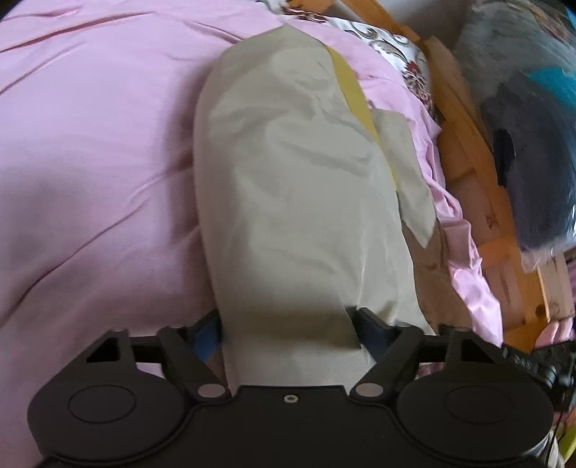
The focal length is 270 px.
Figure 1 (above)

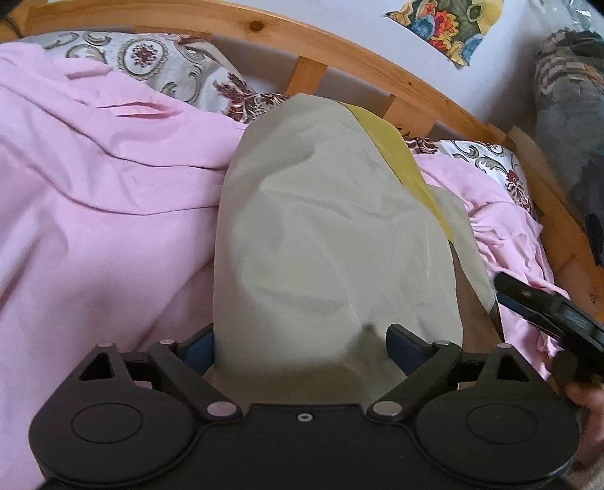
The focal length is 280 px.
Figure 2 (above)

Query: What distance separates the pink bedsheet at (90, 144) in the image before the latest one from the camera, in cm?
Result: 11.9
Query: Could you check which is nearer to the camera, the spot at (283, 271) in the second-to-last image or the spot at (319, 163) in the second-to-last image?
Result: spot at (283, 271) in the second-to-last image
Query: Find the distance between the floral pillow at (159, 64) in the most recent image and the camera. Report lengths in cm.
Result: 23.5
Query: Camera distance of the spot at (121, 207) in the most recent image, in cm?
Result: 17.9
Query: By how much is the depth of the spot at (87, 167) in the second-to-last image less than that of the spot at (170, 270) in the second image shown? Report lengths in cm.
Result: 6.7
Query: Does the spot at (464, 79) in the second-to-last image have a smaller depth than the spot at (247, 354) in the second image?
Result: No.
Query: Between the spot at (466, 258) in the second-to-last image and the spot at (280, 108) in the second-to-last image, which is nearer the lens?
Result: spot at (280, 108) in the second-to-last image
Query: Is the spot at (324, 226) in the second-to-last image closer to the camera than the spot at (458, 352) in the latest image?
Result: No.
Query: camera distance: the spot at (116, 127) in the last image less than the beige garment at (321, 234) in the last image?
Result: No.
